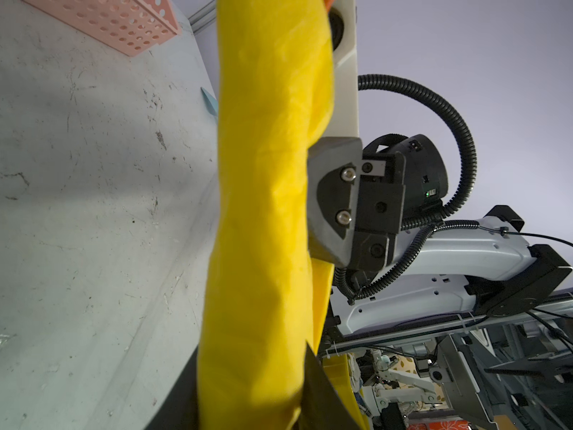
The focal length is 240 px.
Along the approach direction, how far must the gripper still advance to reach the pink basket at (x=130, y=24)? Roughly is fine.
approximately 30 cm
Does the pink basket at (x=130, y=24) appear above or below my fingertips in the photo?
above
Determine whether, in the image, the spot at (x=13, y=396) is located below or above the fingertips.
below
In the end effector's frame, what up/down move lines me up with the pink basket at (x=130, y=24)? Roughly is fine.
up by 15 cm
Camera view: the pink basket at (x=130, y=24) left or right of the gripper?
left
